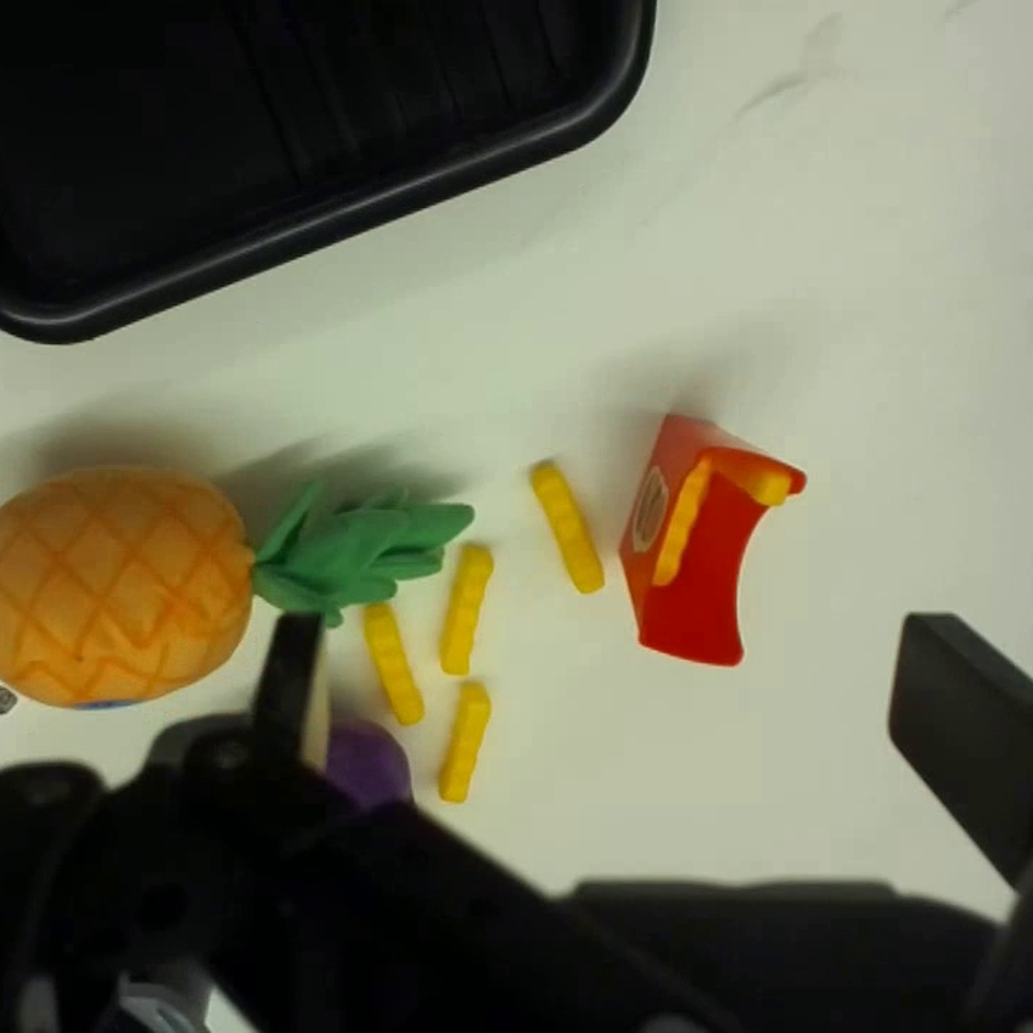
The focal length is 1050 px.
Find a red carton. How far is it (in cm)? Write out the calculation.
Pixel: (712, 591)
Edges: (660, 651), (737, 442)
Apparent span = sqrt((737 - 660)**2 + (651 - 442)**2) = 223 px
Real span ~ 7.6 cm
Depth = focal length * real span / apparent span = 1050 * 7.6 / 223 = 35.8 cm
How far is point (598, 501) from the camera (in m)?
0.411
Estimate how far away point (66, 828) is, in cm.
10.2
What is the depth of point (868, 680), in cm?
44.5
